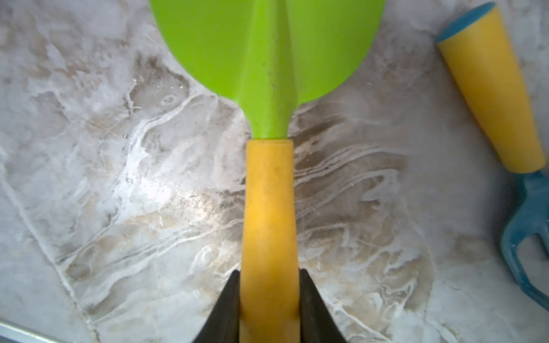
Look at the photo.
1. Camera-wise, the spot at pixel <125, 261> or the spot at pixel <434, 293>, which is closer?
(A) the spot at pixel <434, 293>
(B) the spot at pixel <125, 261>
B
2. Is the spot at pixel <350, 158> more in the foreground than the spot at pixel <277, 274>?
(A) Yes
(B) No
B
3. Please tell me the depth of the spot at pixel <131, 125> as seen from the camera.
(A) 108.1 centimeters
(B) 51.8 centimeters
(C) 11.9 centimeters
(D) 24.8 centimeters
C
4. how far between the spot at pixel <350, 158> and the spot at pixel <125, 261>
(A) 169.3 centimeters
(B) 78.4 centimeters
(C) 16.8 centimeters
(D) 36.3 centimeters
C
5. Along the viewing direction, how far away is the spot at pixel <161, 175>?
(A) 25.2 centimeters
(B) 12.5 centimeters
B
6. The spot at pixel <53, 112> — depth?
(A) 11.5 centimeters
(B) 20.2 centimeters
A
